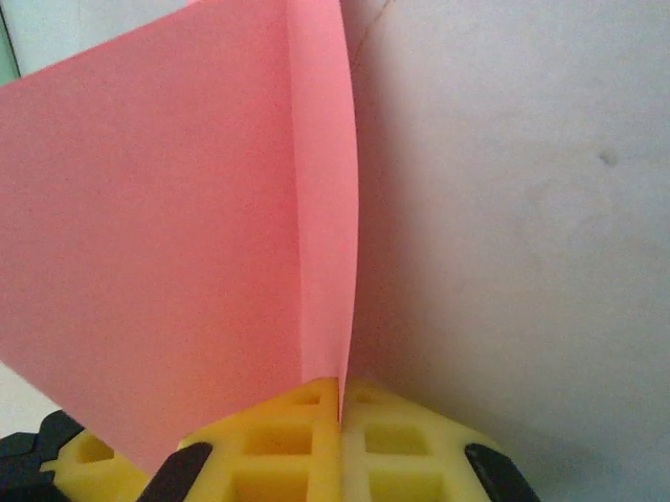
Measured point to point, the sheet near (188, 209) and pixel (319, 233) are 1.3 inches apart.
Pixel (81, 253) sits 3.9 inches from the camera.
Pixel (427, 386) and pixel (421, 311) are 0.7 inches apart.
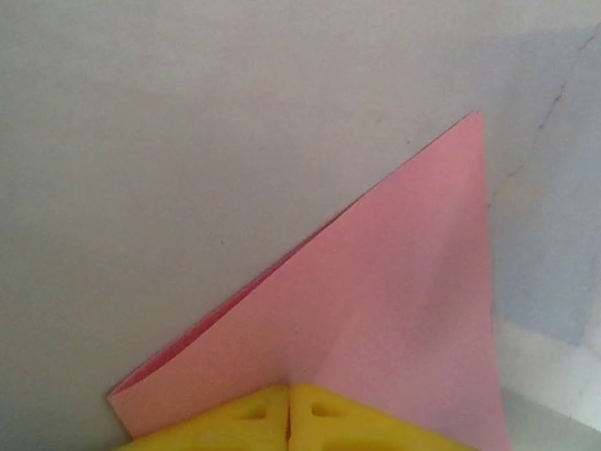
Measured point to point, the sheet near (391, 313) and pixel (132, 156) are 2.8 inches apart.
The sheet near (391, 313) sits 4.4 inches from the camera.
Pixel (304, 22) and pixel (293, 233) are 1.3 inches apart.
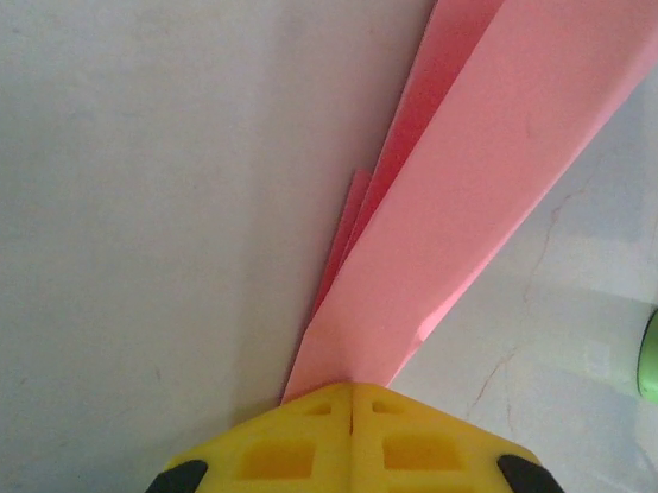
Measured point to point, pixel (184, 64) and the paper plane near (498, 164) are 2.5 inches apart.
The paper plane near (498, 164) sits 3.7 inches from the camera.
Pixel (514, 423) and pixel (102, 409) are 5.0 inches apart.
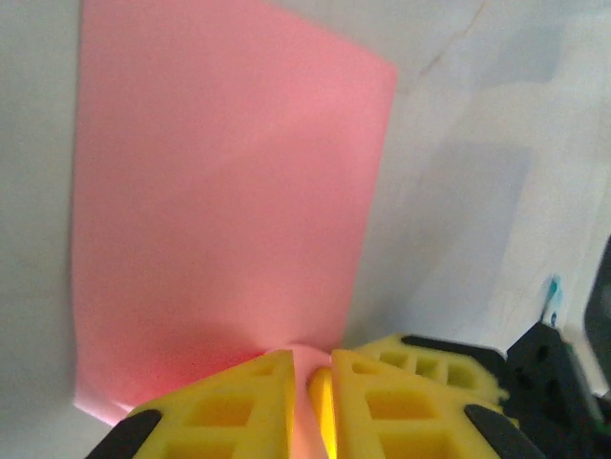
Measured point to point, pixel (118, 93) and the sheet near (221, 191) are 1.3 inches apart.
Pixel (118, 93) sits 3.0 inches from the camera.
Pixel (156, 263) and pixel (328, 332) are 3.1 inches apart.
